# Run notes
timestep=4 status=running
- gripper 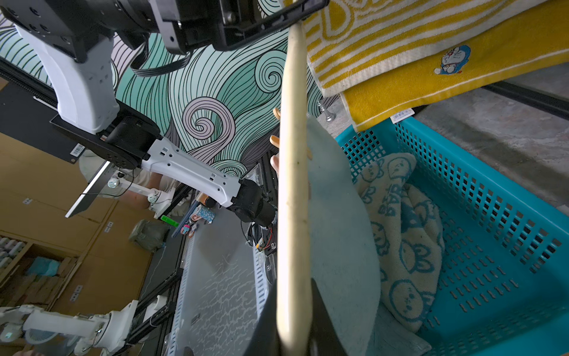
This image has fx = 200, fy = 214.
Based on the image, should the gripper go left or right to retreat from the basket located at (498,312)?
left
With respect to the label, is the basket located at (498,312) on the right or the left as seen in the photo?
right
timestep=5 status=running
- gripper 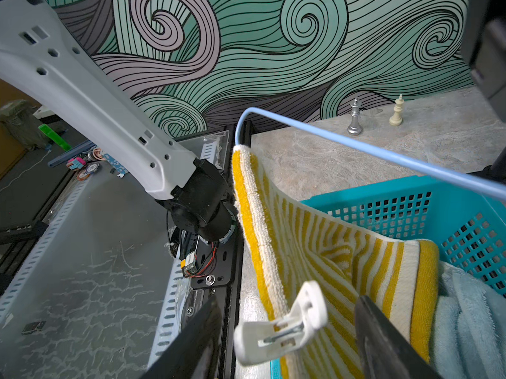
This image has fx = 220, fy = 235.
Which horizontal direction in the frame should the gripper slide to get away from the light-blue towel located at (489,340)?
left
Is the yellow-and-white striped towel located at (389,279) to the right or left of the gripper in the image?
right
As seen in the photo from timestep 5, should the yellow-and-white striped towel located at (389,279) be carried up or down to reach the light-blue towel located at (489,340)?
down
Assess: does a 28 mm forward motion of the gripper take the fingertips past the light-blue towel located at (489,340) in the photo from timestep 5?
Nope
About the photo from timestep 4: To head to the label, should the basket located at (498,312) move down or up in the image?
up
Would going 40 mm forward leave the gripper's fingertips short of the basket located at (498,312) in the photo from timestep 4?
Yep
